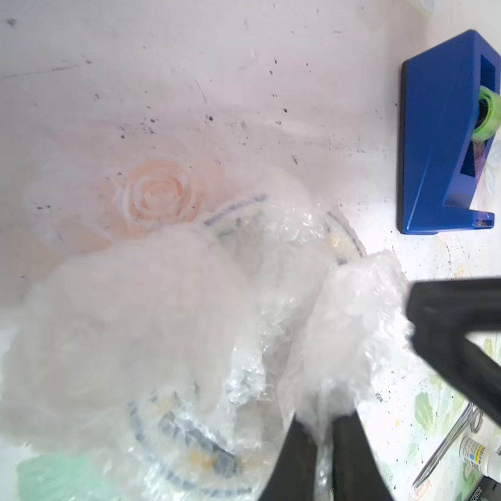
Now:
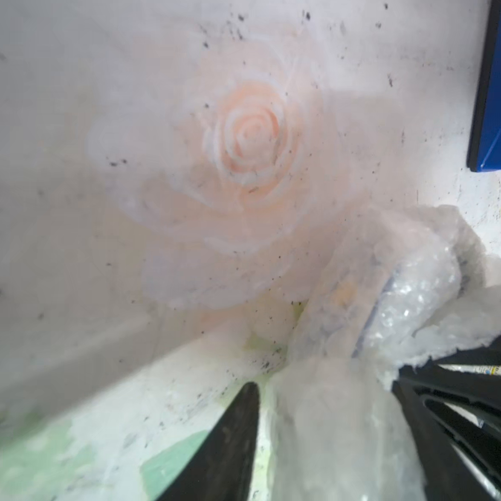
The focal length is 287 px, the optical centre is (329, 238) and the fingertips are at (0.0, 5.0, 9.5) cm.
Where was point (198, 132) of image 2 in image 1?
[111, 190]
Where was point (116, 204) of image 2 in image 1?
[37, 234]
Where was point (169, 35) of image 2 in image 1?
[94, 131]
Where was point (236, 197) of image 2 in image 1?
[140, 237]
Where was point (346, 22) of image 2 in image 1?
[246, 121]
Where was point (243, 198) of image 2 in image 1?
[146, 237]
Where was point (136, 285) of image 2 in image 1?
[42, 295]
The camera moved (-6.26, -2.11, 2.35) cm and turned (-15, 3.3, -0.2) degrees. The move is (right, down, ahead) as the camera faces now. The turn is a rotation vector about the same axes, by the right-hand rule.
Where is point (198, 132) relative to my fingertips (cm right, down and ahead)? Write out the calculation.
Match in image 1: (111, 190)
Lens distortion: small
With the camera's turn undone = (111, 190) rotated by (15, -3.3, 0.2) degrees = (63, 102)
Disparity in x = 63 − 198 = -135 px
Pixels from centre = 63 − 329 = -266 px
Depth = (focal length × move right − pixels from centre × move ahead) / disparity = (287 × (-6.26) − (-266) × 2.35) / (-135) = (-1796.62 − (-625.1)) / (-135) = -1171.52 / (-135) = 8.7 cm
Right of the camera ≈ -4.0 cm
Down from the camera ≈ -3.0 cm
Offset = (right, down, depth) − fingertips = (-4.0, -3.0, 8.7) − (0.0, 5.0, 9.5) = (-4.0, -8.0, -0.8) cm
Between the fingers? no
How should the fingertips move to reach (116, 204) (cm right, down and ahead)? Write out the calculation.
Match in image 1: (37, 234)
Lens distortion: small
With the camera's turn undone = (37, 234) rotated by (15, -3.3, 0.2) degrees = (-12, 153)
Disparity in x = -12 − 116 = -128 px
Pixels from centre = -12 − 329 = -341 px
Depth = (focal length × move right − pixels from centre × move ahead) / disparity = (287 × (-6.26) − (-341) × 2.35) / (-128) = (-1796.62 − (-801.35)) / (-128) = -995.27 / (-128) = 7.8 cm
Right of the camera = (x − centre x) × depth / focal length = (116 − 329) × 7.8 / 287 = -5.8 cm
Down from the camera = (y − centre y) × depth / focal length = (204 − 238) × 7.8 / 287 = -0.9 cm
Offset = (right, down, depth) − fingertips = (-5.8, -0.9, 7.8) − (0.0, 5.0, 9.5) = (-5.8, -5.9, -1.7) cm
Between the fingers? no
